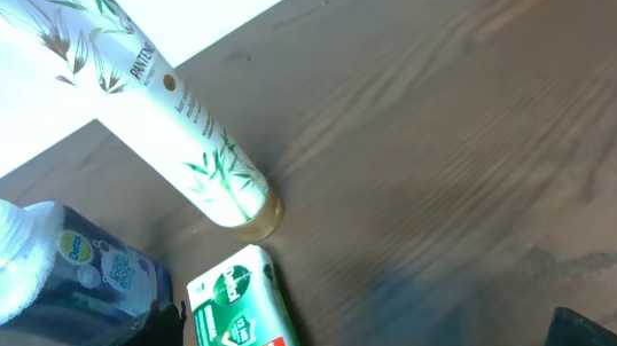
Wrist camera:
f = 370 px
From the jaws, the soap box at (241,323) is off to the left as seen in the photo.
In image terms, the vertical direction the white tube at (171,111) must move to reach the soap box at (241,323) is down.
the on-screen vertical direction for getting the white tube at (171,111) to the pump bottle at (79,272) is down
In this picture, the pump bottle at (79,272) is positioned, with respect to the soap box at (241,323), to the left.
Horizontally, the gripper falls on this side of the white tube at (171,111) in the photo: right
